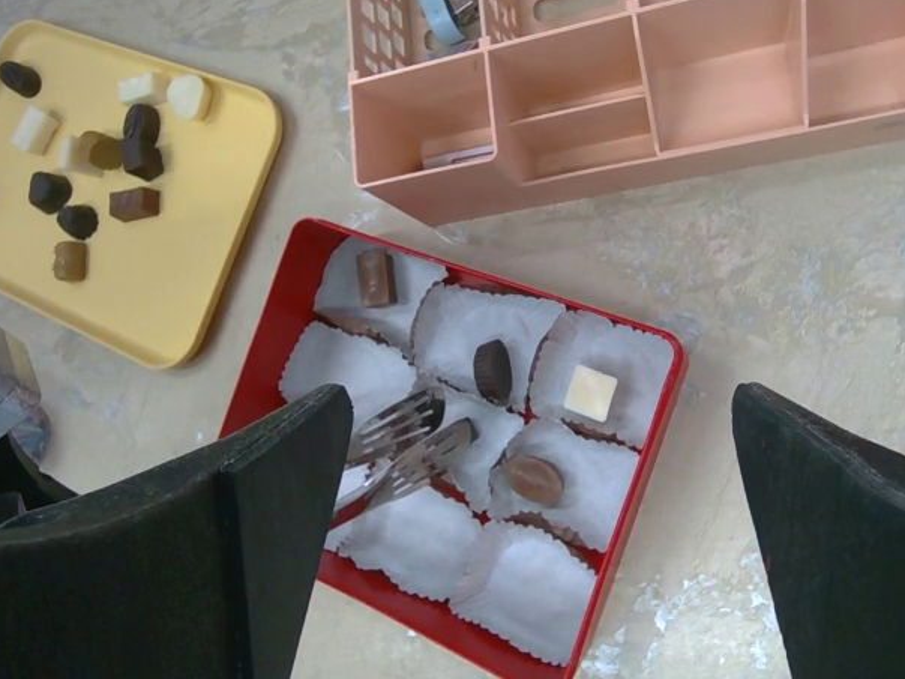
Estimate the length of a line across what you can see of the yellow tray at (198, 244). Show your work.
Actual span ≈ 22.4 cm
Opposite edges: (51, 317), (155, 57)
Span in the image = sqrt((155 - 51)^2 + (317 - 57)^2) = 280 px
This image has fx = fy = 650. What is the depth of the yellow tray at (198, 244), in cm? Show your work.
Depth = focal length * actual span / span in the image = 650 * 22.4 / 280 = 52.0 cm
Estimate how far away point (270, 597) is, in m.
0.107
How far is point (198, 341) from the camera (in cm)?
47.2
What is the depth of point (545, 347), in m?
0.399
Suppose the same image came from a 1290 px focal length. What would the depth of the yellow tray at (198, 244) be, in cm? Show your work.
Depth = focal length * actual span / span in the image = 1290 * 22.4 / 280 = 103.2 cm
